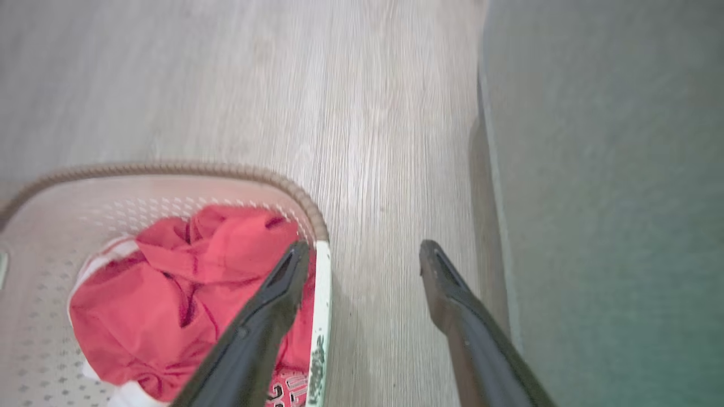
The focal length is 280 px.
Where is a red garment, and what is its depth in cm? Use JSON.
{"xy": [156, 304], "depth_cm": 25.9}
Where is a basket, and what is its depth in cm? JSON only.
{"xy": [94, 202], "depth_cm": 24.4}
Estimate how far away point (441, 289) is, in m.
0.082
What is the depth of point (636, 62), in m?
0.108
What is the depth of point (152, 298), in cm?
26.2
